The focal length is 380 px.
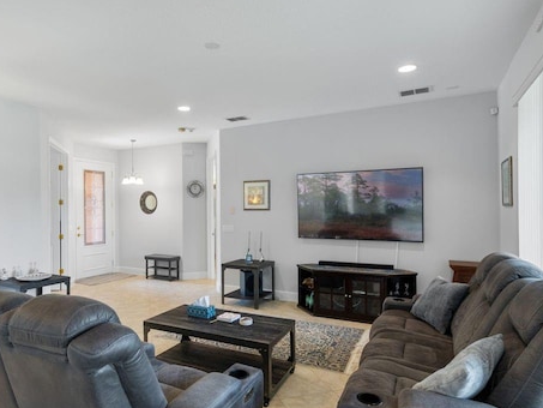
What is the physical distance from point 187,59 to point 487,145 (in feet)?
11.8

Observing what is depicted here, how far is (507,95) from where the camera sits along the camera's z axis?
3982 millimetres

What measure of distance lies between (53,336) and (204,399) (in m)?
0.66

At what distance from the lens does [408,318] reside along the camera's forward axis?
129 inches

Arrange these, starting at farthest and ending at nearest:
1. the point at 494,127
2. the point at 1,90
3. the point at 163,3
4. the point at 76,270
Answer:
1. the point at 76,270
2. the point at 494,127
3. the point at 1,90
4. the point at 163,3

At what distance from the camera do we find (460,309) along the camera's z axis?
9.81 feet

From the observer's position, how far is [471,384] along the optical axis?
1642mm

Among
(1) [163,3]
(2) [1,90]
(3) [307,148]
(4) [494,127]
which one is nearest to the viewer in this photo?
(1) [163,3]

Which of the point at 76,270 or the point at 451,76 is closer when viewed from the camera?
the point at 451,76

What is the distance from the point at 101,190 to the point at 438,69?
258 inches

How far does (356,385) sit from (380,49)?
8.60 feet

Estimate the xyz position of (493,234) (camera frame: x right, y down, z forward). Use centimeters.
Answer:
(257, 36, 476)

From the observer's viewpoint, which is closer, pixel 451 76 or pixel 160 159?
pixel 451 76

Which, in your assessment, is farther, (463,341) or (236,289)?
(236,289)

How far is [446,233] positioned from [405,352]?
274 centimetres

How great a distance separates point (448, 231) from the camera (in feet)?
16.1

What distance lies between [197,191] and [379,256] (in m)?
3.80

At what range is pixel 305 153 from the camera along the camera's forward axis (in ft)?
18.5

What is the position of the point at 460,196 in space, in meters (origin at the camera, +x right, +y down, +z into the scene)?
(2.26, -0.09, 4.86)

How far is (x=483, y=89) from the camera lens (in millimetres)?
4609

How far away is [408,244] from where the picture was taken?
505 cm

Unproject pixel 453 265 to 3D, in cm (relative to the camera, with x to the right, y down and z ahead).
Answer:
(203, 70, 453)

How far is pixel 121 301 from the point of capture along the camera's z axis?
554cm
